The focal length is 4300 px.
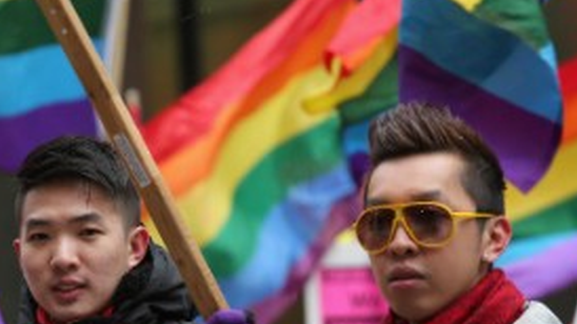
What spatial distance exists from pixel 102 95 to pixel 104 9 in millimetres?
5536

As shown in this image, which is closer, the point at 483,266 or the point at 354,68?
the point at 483,266

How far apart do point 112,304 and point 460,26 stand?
4533 mm

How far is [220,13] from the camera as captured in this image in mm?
20865

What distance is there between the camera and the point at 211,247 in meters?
15.0

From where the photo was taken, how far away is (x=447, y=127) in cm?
797

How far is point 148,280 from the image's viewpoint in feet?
28.7

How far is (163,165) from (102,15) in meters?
2.06

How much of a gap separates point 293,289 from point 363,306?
82 centimetres

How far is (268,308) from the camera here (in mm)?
15200

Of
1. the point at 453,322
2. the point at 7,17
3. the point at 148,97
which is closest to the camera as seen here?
the point at 453,322

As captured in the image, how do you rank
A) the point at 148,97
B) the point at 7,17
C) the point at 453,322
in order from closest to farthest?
the point at 453,322 → the point at 7,17 → the point at 148,97

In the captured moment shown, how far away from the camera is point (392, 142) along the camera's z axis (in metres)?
7.97

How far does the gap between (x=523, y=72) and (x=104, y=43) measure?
128cm

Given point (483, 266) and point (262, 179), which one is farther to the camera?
point (262, 179)

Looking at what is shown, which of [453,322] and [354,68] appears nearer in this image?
[453,322]

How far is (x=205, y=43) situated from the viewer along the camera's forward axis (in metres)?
20.9

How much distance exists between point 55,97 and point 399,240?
5959 mm

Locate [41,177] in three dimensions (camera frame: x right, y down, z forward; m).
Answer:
(-0.51, 0.03, 8.83)

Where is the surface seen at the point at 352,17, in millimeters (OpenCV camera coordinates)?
(217, -488, 14571)

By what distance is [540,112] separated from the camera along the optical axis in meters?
12.9

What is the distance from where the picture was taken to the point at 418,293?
7.71m

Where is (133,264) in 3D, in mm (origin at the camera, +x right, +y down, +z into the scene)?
(-318, 210, 8835)
